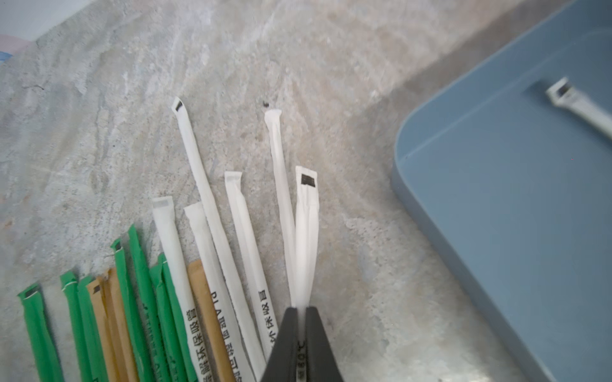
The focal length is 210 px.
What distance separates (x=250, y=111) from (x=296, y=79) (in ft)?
0.139

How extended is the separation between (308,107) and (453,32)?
110 mm

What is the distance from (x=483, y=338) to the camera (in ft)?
0.362

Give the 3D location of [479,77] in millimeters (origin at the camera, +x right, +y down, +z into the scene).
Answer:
(86, -53, 104)

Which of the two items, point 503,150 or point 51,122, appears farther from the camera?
point 51,122

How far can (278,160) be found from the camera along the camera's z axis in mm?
152

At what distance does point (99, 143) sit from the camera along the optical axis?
0.627 feet

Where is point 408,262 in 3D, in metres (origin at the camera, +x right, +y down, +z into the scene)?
(0.061, 0.038, 0.124)

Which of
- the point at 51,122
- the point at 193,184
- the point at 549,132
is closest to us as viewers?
the point at 549,132

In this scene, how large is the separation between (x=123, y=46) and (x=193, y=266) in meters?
0.219

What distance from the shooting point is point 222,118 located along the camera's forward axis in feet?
0.560

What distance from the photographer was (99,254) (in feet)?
0.551

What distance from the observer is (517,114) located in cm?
12.4

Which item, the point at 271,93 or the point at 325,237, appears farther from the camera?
the point at 271,93

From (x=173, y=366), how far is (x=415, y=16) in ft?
0.904

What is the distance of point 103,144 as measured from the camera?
0.624 feet

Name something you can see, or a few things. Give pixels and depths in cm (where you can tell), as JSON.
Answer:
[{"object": "worktop", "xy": [348, 83], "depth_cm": 15.5}, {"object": "white straw", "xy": [306, 231]}, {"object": "box", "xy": [496, 215], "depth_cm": 11.6}]

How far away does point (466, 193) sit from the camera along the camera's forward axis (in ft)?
0.399
